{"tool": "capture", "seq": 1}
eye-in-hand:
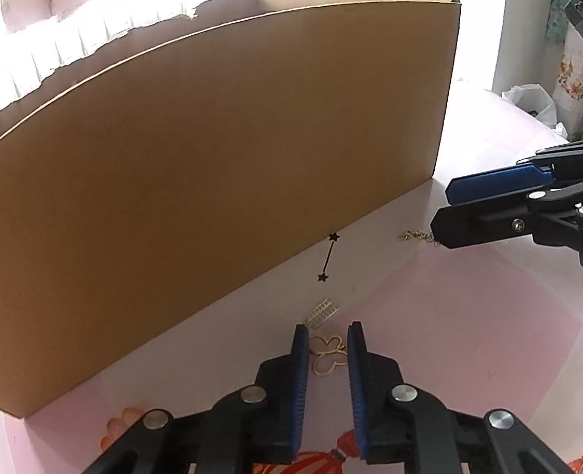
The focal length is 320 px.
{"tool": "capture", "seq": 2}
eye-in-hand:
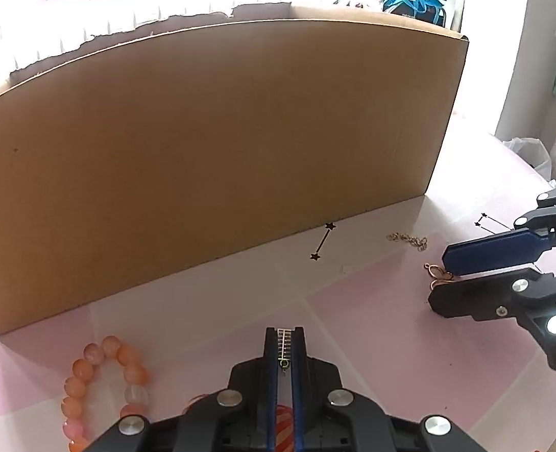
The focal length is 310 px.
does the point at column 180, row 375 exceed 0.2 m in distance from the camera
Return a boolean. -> false
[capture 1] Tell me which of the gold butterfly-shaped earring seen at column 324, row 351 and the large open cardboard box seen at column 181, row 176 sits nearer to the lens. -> the large open cardboard box
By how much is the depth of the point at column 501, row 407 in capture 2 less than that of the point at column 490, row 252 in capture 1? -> 0.048 m
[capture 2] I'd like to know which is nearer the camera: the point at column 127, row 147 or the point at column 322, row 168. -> the point at column 127, row 147
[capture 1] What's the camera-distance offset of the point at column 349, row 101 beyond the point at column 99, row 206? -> 0.027 m
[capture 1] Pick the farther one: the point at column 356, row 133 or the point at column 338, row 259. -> the point at column 338, row 259
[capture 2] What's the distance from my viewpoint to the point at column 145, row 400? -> 0.104 m
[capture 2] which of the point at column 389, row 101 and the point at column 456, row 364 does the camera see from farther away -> the point at column 389, row 101
